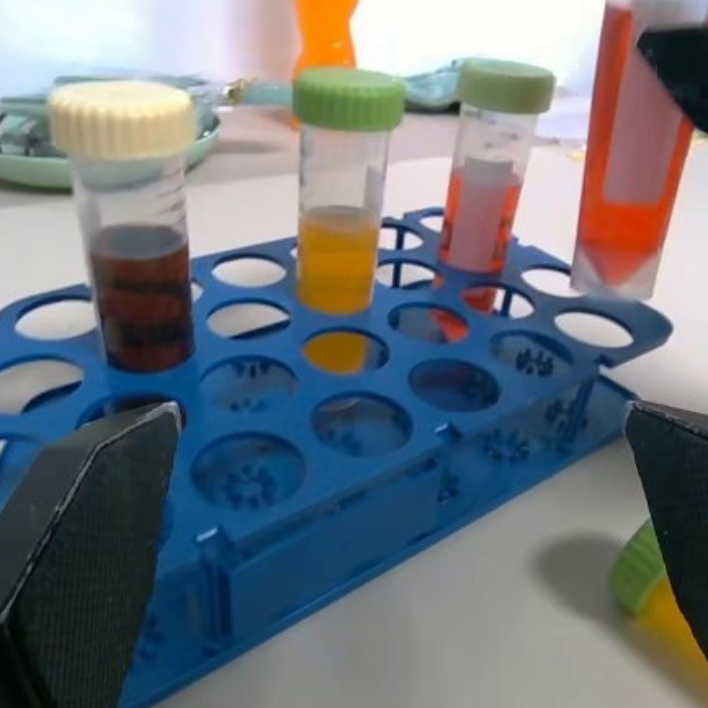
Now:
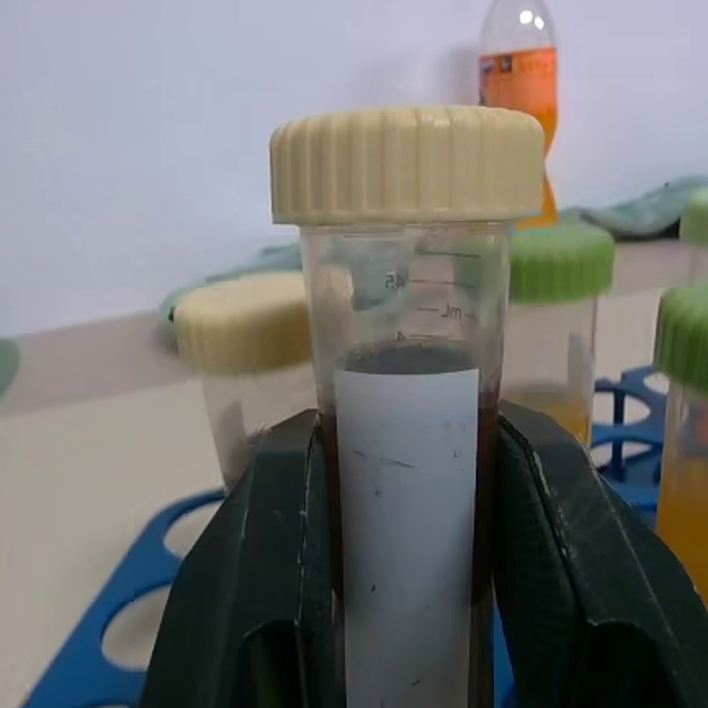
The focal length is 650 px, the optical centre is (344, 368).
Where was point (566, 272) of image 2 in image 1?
[369, 107]
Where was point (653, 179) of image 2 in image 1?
[443, 55]
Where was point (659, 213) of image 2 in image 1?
[446, 88]
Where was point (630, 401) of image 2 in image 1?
[408, 235]
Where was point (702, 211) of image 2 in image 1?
[471, 75]
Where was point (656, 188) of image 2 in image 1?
[445, 65]
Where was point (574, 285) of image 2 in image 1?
[374, 119]
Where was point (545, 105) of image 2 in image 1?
out of view
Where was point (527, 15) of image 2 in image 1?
out of view
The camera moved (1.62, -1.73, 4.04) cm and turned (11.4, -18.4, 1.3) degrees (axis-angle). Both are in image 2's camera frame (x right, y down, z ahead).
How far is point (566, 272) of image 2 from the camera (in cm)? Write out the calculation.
Match in image 1: (369, 107)
Lens distortion: small
Corrected for the turn = (369, 107) rotated by (-11.4, 18.4, -1.3) degrees = (576, 234)
Shift in y = 234 - 272 = -38 px
Pixels from centre = 234 - 368 = -134 px
Depth = (focal length × move down - pixels from centre × move ahead) / shift = (650 × (-1.73) - (-134) × 4.04) / (-38) = (-1124.5 - (-541.36)) / (-38) = -583.14 / (-38) = 15.3 cm
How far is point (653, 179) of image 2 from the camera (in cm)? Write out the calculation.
Match in image 1: (443, 55)
Lens distortion: small
Corrected for the turn = (443, 55) rotated by (-11.4, 18.4, -1.3) degrees = (653, 175)
Shift in y = 175 - 179 = -4 px, too small to triangulate
Estimated depth ≈ 65.1 cm
